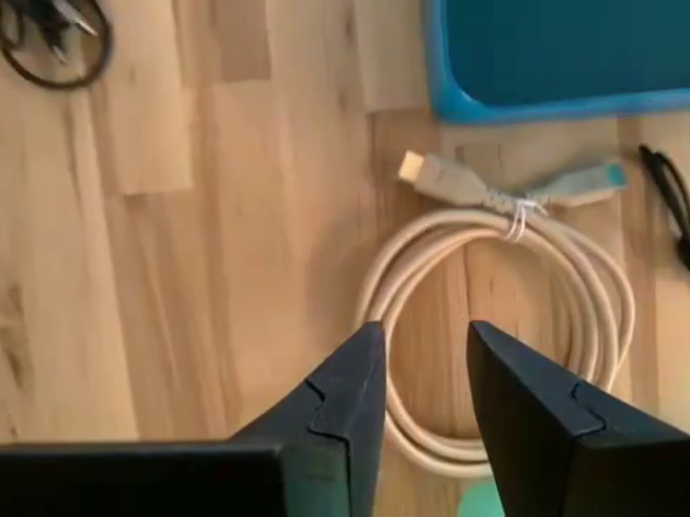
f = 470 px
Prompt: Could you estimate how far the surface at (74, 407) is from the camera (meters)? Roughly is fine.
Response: 0.25

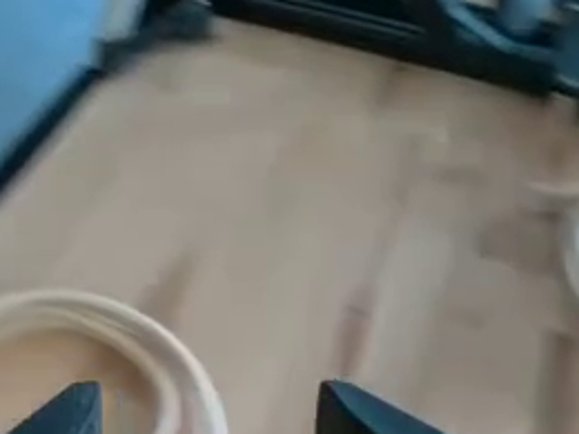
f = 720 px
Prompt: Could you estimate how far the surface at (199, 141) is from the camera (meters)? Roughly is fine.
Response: 0.49

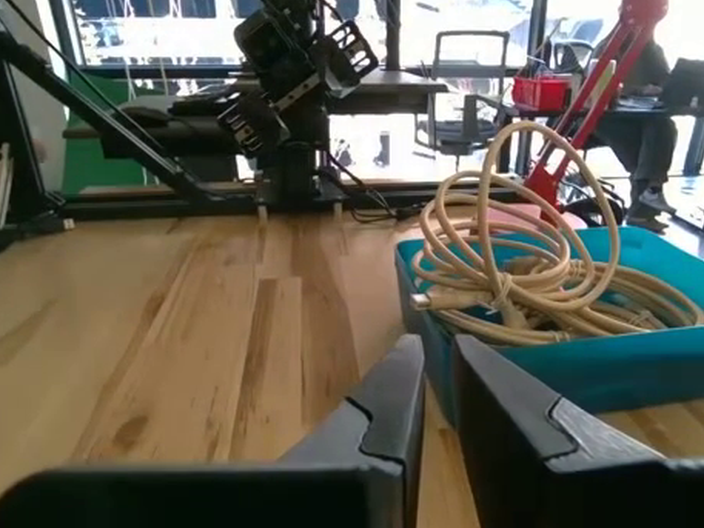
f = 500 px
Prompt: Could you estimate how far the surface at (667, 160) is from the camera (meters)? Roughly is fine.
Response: 2.74

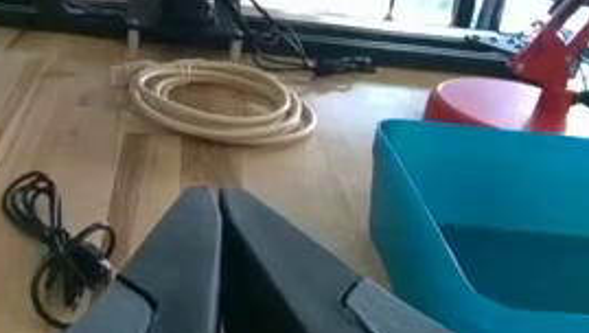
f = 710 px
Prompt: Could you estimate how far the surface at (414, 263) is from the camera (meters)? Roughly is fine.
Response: 0.39

